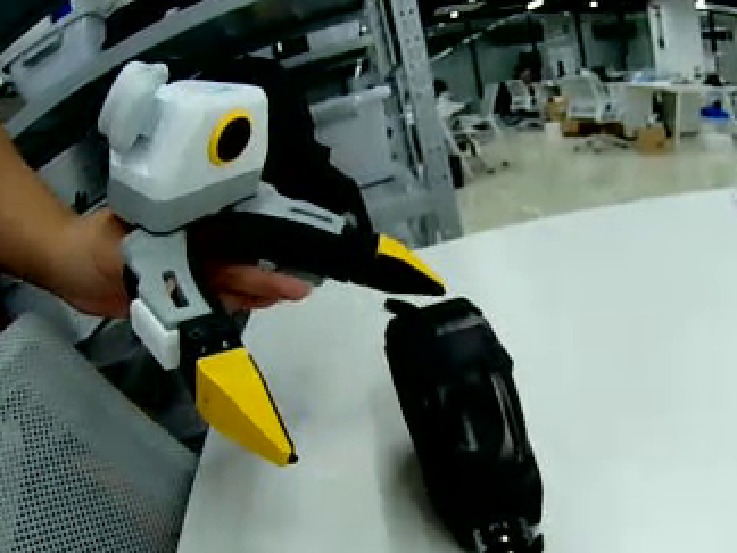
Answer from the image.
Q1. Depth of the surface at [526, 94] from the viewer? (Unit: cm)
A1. Approximately 511.8 cm.

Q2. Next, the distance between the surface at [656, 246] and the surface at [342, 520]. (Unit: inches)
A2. About 14.0 in.

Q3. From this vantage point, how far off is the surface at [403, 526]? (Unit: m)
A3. Depth: 0.195 m.

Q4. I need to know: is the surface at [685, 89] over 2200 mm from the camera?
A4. Yes

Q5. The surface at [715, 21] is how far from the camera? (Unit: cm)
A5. I'd estimate 401.1 cm.

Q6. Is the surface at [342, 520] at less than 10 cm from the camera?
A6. No

